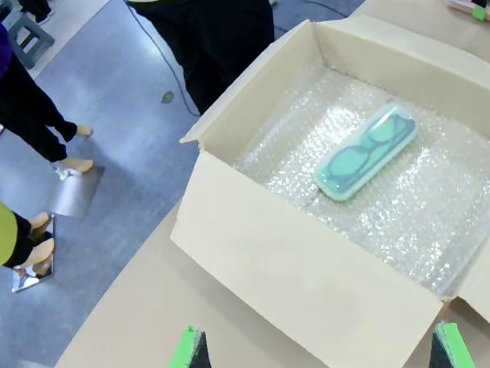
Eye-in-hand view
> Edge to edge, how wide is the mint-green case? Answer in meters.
0.06 m.
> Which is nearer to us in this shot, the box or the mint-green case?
The box.
